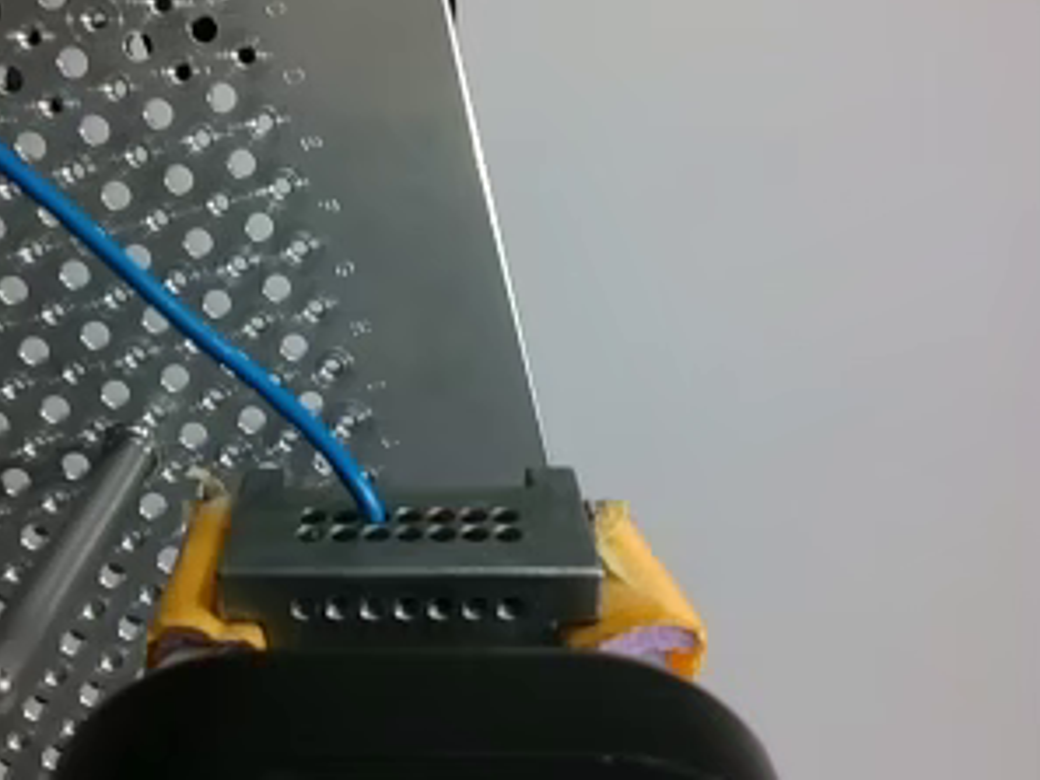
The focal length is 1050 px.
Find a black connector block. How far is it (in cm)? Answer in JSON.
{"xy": [414, 554], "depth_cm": 11.5}
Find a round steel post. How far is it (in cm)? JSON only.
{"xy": [54, 589], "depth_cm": 23.6}
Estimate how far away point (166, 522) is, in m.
0.354
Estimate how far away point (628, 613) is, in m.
0.115
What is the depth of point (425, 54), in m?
0.322
